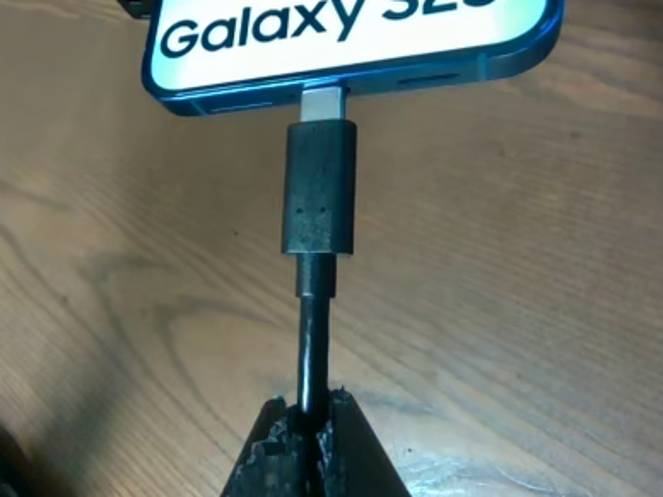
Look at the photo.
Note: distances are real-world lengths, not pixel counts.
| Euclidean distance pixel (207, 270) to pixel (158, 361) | 7 cm |
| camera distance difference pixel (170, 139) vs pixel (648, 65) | 15 cm |
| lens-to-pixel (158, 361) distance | 39 cm |
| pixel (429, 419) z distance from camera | 29 cm |
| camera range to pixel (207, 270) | 39 cm |
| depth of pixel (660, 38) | 29 cm |
